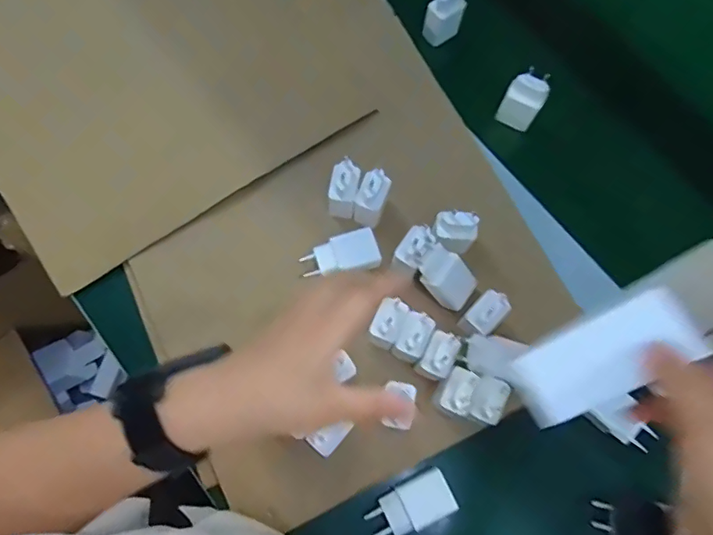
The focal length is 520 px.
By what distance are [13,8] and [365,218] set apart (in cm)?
53.8

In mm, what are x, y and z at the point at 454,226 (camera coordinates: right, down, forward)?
(93, -39, 500)

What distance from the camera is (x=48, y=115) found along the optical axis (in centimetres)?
73.9

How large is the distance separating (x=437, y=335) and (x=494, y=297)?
0.205 feet

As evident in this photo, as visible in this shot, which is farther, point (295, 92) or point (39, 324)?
point (39, 324)

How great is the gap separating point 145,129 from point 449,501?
49.5cm

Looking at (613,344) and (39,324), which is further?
(39,324)

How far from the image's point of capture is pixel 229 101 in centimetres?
63.8

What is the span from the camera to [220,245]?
0.538 meters

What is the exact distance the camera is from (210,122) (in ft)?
2.074

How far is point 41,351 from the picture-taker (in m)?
0.950

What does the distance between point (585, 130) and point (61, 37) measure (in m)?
0.681

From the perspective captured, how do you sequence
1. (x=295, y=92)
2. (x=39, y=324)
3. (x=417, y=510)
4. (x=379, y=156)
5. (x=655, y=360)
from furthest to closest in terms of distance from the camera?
(x=39, y=324)
(x=295, y=92)
(x=379, y=156)
(x=417, y=510)
(x=655, y=360)

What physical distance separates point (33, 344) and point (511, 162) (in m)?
0.886

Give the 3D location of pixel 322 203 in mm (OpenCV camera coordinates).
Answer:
(-37, -68, 563)

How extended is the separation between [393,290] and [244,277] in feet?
0.516

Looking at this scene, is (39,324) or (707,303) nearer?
(707,303)

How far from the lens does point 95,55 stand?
738mm

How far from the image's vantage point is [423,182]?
615 millimetres

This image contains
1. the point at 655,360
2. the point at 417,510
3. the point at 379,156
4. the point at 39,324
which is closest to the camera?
the point at 655,360

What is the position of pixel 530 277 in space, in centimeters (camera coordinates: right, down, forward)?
(19.9, 1.2, 60.0)

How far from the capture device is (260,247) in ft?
1.791

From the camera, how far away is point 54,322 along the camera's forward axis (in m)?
0.969
